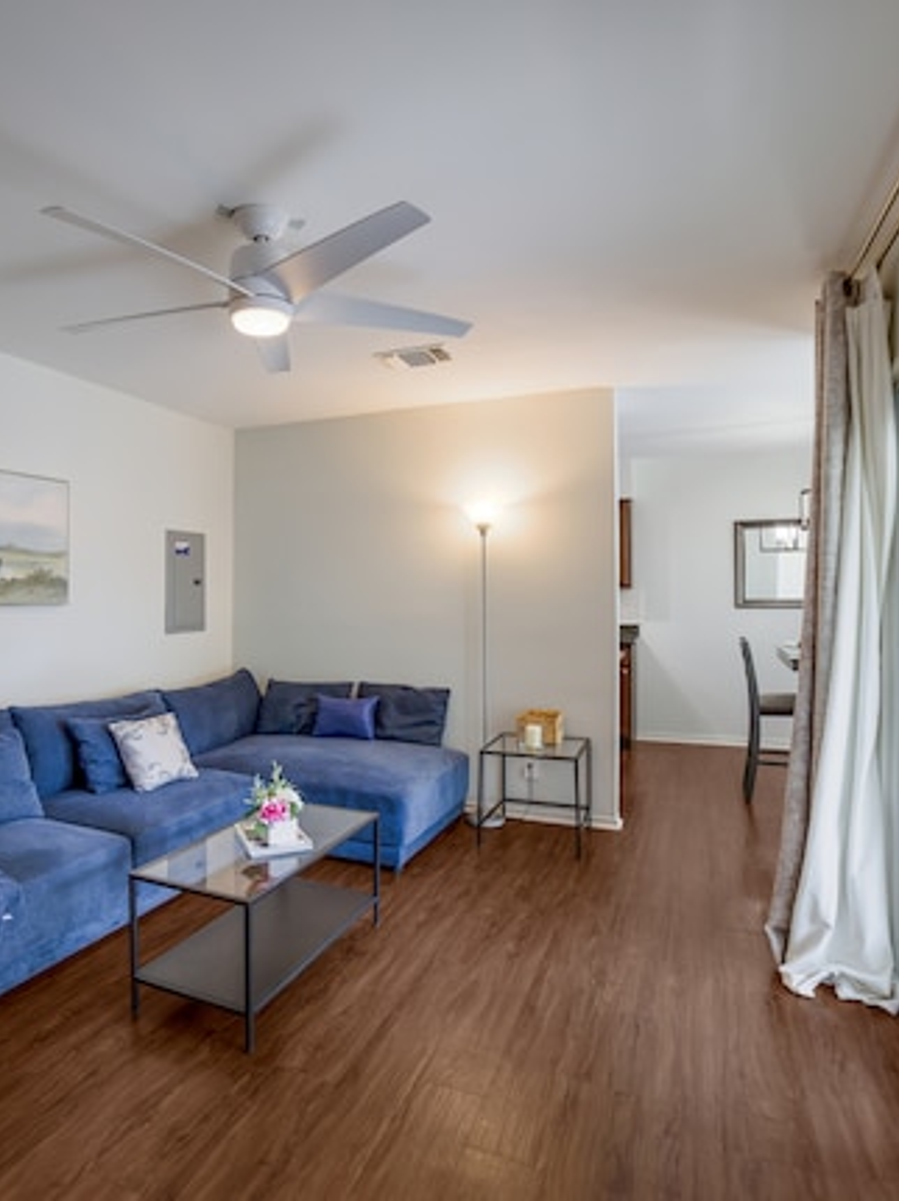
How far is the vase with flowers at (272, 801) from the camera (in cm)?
281.2
